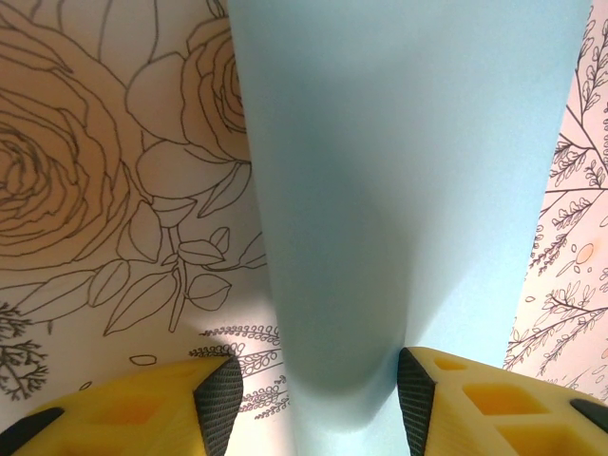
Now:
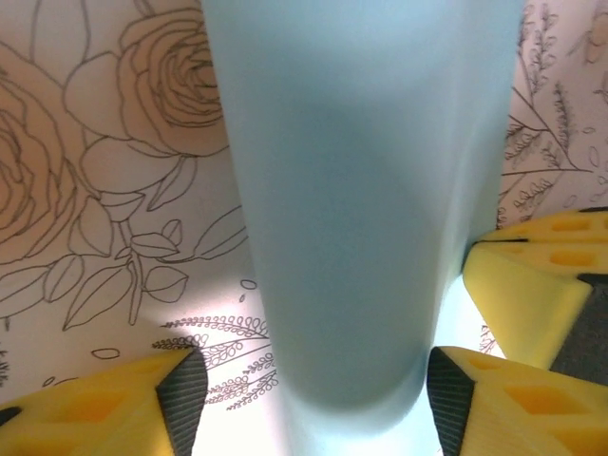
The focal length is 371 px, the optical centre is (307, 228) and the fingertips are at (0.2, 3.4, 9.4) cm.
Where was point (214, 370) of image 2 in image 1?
[247, 378]
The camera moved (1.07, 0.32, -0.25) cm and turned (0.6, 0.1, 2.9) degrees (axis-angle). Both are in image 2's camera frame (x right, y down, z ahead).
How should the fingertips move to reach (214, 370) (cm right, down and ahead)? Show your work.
Match in image 1: (247, 378)
Lens distortion: small
Without the rotation = (247, 378) rotated by (-0.6, -0.1, -2.9) degrees = (254, 385)
Shift in x = 254 - 214 = 40 px
Pixels from centre = 254 - 307 = -53 px
Depth = (focal length * move right - pixels from centre * move ahead) / shift = (371 * 1.07 - (-53) * (-0.25)) / 40 = (396.97 - 13.25) / 40 = 383.72 / 40 = 9.6 cm
Right of the camera = (x - centre x) * depth / focal length = (214 - 307) * 9.6 / 371 = -2.4 cm
Down from the camera = (y - centre y) * depth / focal length = (370 - 228) * 9.6 / 371 = 3.7 cm
From the fingertips = (right, down, depth) - fingertips = (-2.4, 3.7, 9.6) - (0.2, 3.4, 9.4) = (-2.6, 0.3, 0.2) cm
Between the fingers? maybe
